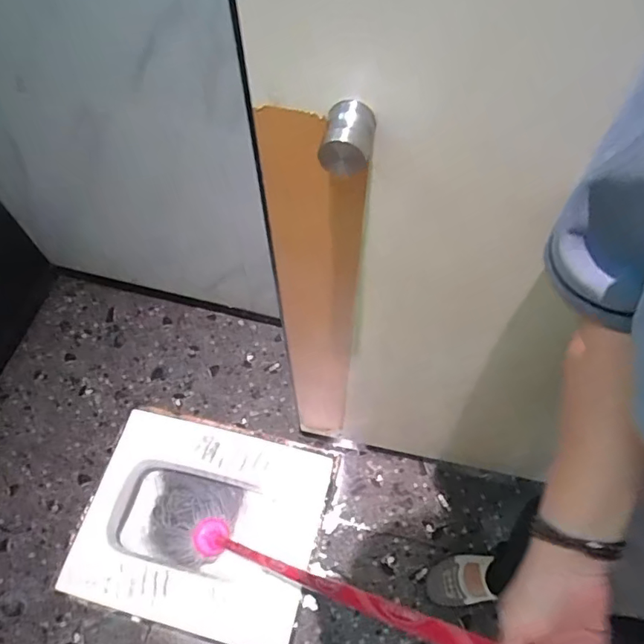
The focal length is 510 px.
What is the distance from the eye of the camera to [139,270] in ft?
4.149

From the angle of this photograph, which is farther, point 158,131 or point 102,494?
point 102,494

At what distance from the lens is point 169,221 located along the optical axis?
1078 mm

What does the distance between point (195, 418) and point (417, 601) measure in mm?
619

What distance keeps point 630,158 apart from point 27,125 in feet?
3.092

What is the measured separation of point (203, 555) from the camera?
43.80 inches

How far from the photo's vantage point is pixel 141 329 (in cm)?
131.5

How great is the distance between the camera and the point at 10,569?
1.054 meters

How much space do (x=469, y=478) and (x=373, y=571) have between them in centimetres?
29.3

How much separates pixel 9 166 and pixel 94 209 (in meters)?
0.172

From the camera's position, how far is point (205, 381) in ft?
4.094

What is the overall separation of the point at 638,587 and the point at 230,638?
2.664 ft

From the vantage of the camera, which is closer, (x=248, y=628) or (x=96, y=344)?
(x=248, y=628)

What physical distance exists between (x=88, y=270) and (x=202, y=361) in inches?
15.01

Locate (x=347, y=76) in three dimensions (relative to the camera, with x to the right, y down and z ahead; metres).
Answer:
(0.021, -0.199, 0.415)

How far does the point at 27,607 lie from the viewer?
102.3 centimetres

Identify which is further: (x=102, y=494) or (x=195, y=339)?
(x=195, y=339)

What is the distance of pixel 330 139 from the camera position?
382 mm

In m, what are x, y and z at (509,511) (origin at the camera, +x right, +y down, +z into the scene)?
(0.406, 0.409, 1.103)

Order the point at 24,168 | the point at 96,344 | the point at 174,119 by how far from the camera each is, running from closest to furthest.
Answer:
the point at 174,119
the point at 24,168
the point at 96,344

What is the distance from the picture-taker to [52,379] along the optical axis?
4.105 ft

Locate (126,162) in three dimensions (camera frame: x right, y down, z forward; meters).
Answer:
(-0.369, -0.300, 0.961)

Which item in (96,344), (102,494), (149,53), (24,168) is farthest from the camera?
(96,344)
